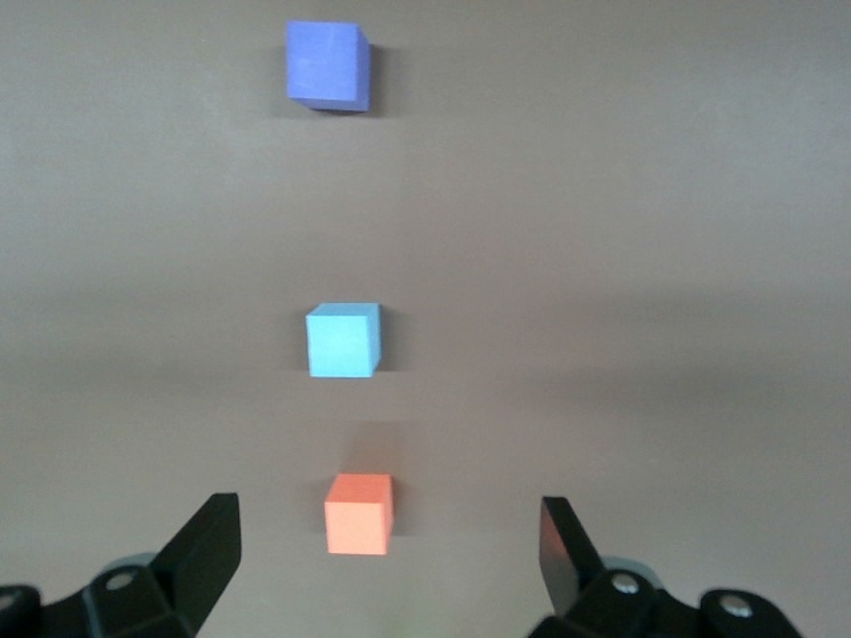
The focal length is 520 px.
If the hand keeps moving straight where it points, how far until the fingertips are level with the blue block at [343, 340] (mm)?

~322 millimetres

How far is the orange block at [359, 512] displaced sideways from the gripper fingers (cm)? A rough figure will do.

Left: 6 centimetres

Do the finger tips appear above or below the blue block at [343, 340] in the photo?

Below

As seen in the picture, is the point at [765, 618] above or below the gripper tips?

Below

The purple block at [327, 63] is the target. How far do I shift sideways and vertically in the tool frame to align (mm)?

Left: 71 millimetres / up: 243 millimetres

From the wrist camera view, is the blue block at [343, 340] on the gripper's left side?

Yes

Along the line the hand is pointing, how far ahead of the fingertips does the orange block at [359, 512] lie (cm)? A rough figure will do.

~35 centimetres

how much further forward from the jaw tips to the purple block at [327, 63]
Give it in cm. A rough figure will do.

~29 centimetres

